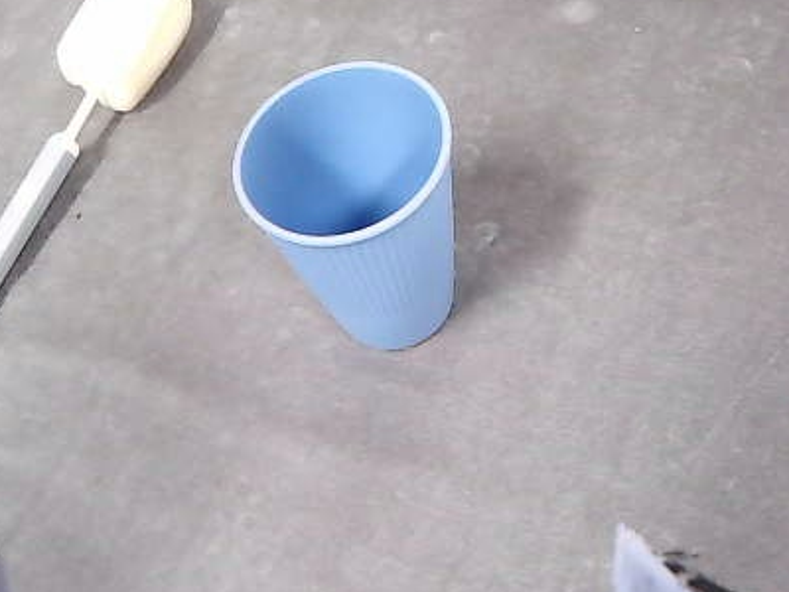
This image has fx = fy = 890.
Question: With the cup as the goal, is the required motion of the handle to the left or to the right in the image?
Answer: right

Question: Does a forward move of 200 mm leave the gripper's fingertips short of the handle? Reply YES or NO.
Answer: YES

